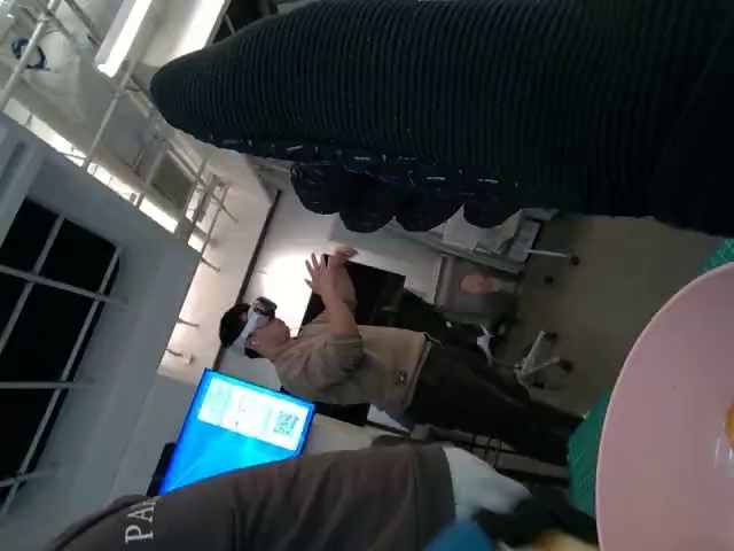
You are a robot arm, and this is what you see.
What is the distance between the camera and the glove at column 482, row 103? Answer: 71 mm
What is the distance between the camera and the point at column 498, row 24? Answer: 69 mm
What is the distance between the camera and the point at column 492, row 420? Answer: 1494 mm
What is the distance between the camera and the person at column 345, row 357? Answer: 1442 mm
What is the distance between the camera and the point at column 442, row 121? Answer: 74 mm
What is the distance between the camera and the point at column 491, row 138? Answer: 72 mm
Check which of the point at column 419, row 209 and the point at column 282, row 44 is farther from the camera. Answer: The point at column 419, row 209
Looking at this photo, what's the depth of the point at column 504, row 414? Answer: 1495 mm
